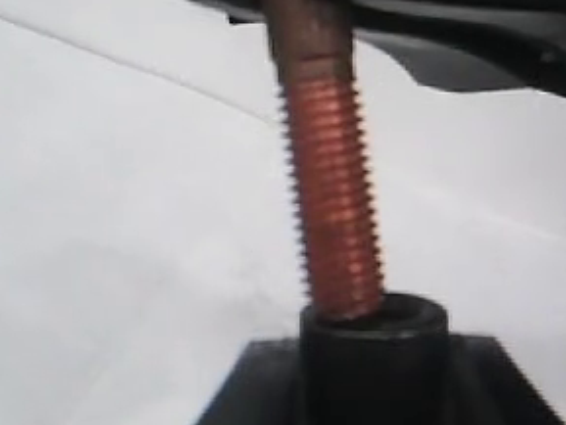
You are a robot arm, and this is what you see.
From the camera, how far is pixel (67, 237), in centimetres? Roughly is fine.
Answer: 60 cm.
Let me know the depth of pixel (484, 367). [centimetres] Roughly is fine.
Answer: 10 cm.
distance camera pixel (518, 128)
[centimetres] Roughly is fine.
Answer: 70 cm.
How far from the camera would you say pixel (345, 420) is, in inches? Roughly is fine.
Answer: 4 in.
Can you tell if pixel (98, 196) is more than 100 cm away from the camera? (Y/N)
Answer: N.
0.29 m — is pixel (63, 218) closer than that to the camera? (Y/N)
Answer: N.
